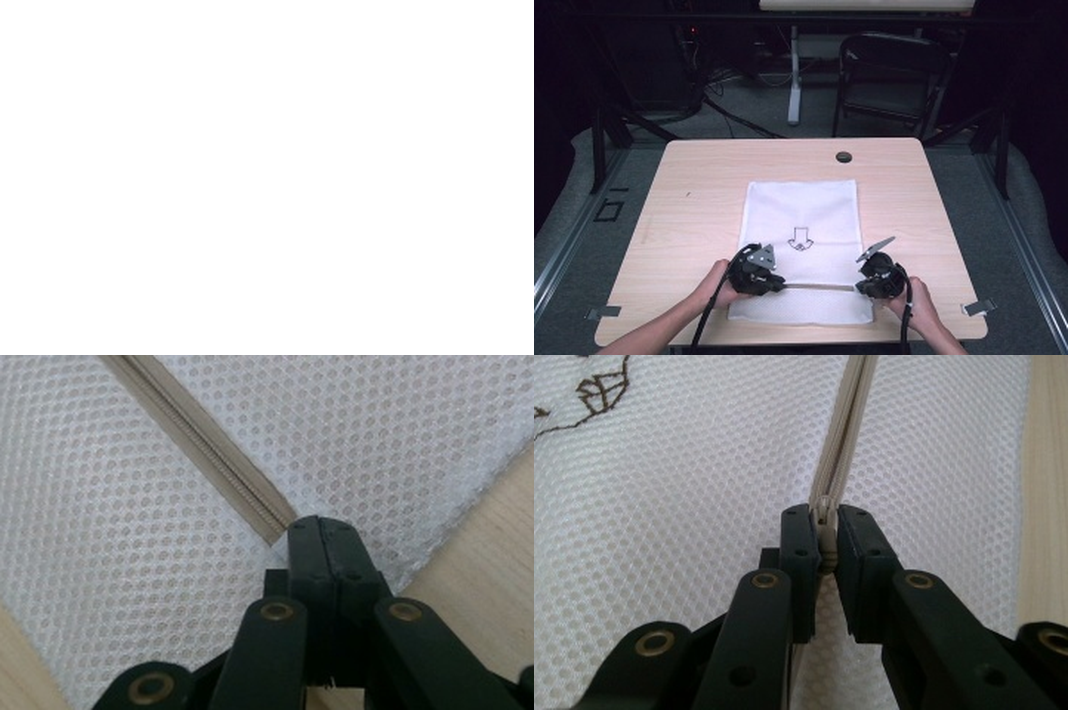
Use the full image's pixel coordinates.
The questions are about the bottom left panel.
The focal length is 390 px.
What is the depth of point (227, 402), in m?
0.119
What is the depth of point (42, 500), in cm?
12.4
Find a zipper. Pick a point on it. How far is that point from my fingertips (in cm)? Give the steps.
Where the fingertips would meet: pixel (315, 550), depth: about 11.2 cm
Zipper: pixel (202, 448), depth: about 11.9 cm
Forward = object depth - fingertip depth = 11.9 - 11.2 = 0.7 cm
Right of the fingertips: about -3.4 cm
Down from the fingertips: about -3.1 cm
Straight-line distance = sqrt(forward^2 + right^2 + down^2) = sqrt(0.7^2 + (-3.4)^2 + (-3.1)^2) = 4.7 cm
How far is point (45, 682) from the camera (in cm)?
11.8
